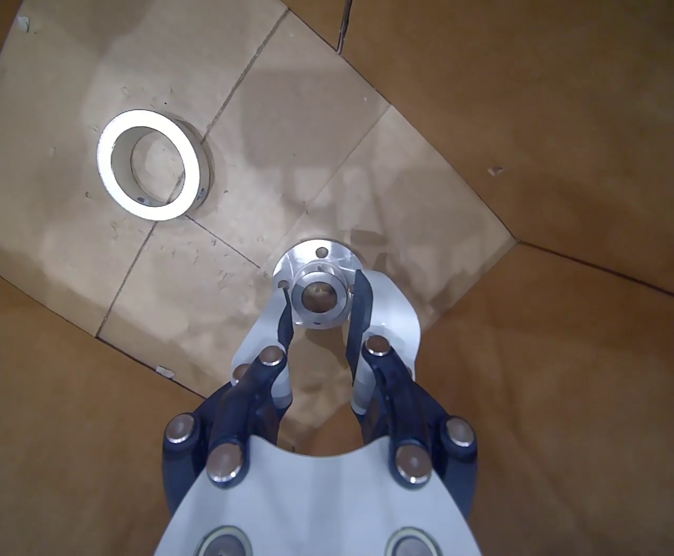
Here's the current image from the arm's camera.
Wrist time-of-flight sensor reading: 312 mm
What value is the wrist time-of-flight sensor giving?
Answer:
The wrist time-of-flight sensor reads 312 mm.
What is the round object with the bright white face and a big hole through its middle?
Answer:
A thick ring or collar
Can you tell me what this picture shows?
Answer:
A two-fingered gripper reaches around a flanged silver metal part on a brown cardboard-like surface, with a thick, bright-faced ring lying nearby.
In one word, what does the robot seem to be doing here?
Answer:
Grasping
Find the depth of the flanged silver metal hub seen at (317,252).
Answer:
Roughly 15.6 cm
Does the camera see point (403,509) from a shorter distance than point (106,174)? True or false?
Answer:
True
